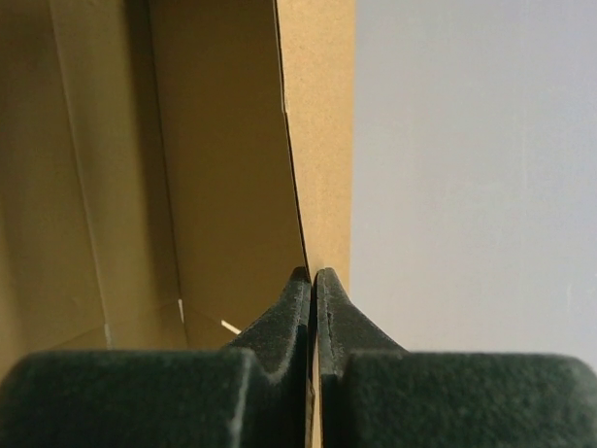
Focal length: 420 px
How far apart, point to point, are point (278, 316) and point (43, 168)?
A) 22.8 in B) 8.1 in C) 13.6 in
B)
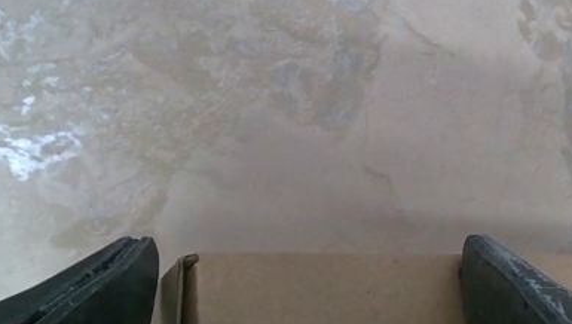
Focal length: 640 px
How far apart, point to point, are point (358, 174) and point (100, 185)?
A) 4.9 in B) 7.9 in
A)
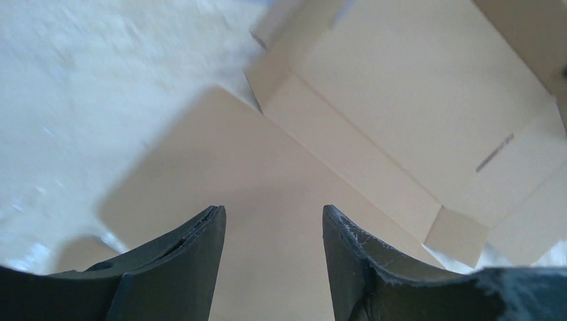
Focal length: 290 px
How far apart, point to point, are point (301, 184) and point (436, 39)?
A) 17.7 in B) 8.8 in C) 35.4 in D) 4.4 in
B)
